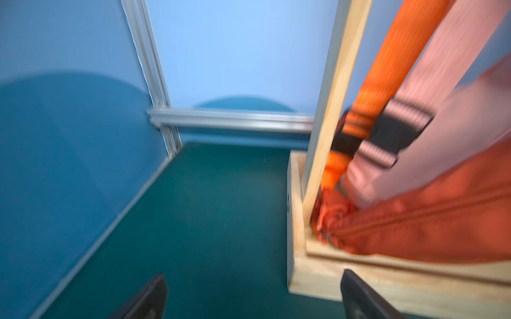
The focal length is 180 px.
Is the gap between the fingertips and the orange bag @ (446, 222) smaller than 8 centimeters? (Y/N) N
